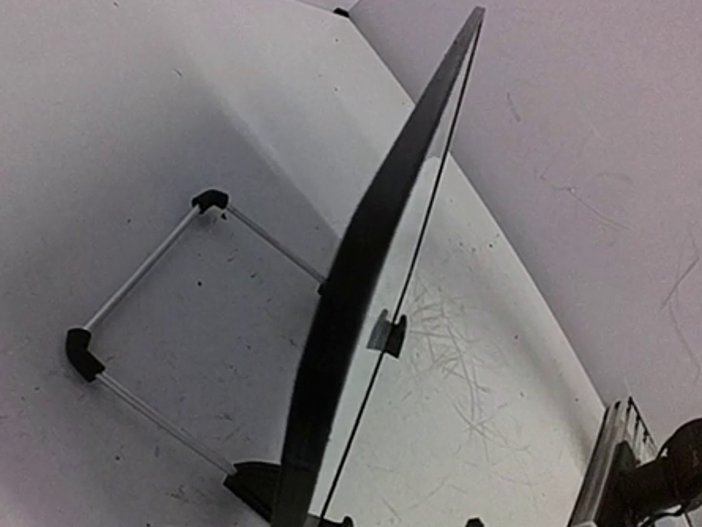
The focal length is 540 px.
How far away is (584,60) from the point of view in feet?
2.168

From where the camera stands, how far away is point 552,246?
72.6 centimetres

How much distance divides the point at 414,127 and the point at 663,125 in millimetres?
684

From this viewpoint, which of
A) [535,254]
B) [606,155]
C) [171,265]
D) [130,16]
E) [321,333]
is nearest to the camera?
[321,333]

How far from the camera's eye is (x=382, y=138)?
2.002 feet

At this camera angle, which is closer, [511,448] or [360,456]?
[360,456]

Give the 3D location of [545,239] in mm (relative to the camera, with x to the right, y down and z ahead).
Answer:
(276, -36, 730)

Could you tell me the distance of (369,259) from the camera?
0.065 meters

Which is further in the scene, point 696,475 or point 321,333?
point 696,475

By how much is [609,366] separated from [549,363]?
6.67 inches

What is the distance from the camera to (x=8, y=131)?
0.847 ft

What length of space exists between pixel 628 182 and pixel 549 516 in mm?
452

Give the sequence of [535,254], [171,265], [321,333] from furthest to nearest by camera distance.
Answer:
1. [535,254]
2. [171,265]
3. [321,333]

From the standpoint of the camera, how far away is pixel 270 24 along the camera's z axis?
577 mm

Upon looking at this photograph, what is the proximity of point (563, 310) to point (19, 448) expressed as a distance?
0.703 meters

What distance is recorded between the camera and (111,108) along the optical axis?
32.9 cm

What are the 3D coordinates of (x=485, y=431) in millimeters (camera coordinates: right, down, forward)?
(115, 141, 431)

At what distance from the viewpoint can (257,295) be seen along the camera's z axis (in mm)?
333

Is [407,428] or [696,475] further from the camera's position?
[696,475]

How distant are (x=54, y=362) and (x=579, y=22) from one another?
736 mm

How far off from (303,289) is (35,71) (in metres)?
0.237

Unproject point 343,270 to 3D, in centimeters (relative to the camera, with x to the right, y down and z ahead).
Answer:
(-0.1, 0.1, 6.5)

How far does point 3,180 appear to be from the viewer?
24.2cm
